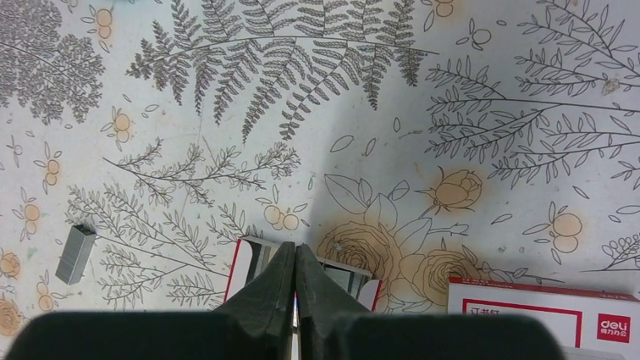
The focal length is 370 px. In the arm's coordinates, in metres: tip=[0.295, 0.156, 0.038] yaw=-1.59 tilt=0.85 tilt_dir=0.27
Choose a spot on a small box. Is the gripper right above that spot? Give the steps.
Small box: at (593, 321)
Spot straight below the gripper: (316, 239)
Offset right in the picture ≈ 0.112 m
Offset up in the picture ≈ -0.025 m
Picture right, in the arm's axes = (cos(yaw), sin(yaw)) = (cos(-1.59), sin(-1.59)) = (-0.019, -1.000)
Picture up, in the arm's axes = (-sin(yaw), cos(yaw)) = (1.000, -0.019)
Move = offset right × picture right + offset up × picture up = 0.112 × (-0.019, -1.000) + (-0.025) × (1.000, -0.019) = (-0.027, -0.112) m
New position = tip + move = (0.295, 0.156) + (-0.027, -0.112) = (0.268, 0.044) m
Length of the move = √((-0.027)² + (-0.112)²) = 0.115 m
Lined up (within 0.02 m)? 0.115 ≥ 0.02, so no
